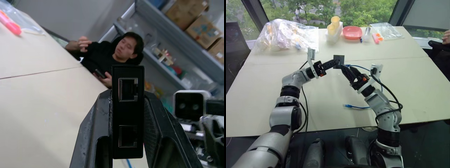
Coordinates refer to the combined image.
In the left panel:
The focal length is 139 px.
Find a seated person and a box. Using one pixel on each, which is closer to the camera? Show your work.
Seated person: pixel (121, 52), depth ≈ 103.0 cm
Box: pixel (127, 105), depth ≈ 8.3 cm
Comparison: 8.3 < 103.0
Answer: box
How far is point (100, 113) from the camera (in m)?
0.067
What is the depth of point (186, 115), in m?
0.181
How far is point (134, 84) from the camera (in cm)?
8.4
